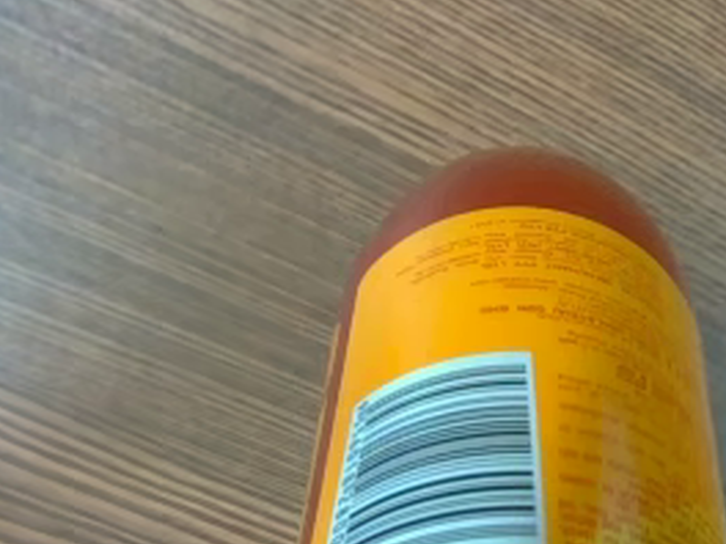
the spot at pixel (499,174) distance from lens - 4.3 inches.
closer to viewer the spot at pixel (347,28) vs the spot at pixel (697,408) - The spot at pixel (697,408).
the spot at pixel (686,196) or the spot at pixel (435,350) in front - The spot at pixel (435,350).
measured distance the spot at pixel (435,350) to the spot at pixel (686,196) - 8.1 inches.
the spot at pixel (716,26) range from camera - 10.1 inches.
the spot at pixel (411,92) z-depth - 10.5 inches.
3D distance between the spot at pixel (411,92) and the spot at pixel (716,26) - 3.6 inches.
